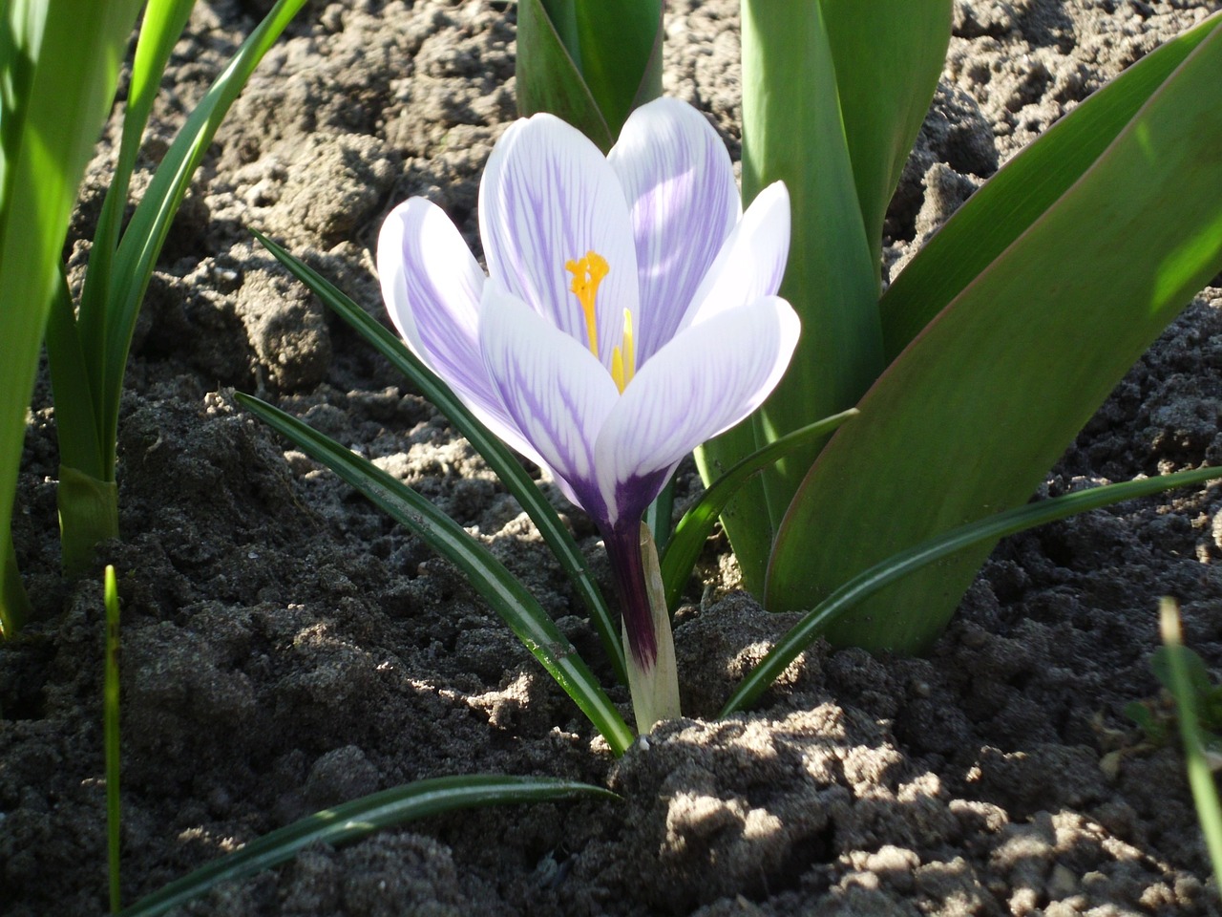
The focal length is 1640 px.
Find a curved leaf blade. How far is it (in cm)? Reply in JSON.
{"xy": [467, 562], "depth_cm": 27.2}
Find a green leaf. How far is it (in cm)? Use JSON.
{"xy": [475, 439], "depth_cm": 29.0}
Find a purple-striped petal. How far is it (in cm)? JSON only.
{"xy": [673, 208], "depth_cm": 26.3}
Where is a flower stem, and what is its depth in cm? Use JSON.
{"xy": [645, 628], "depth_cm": 26.0}
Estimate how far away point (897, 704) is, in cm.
27.6
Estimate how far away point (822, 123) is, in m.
0.266
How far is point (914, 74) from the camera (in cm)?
28.1
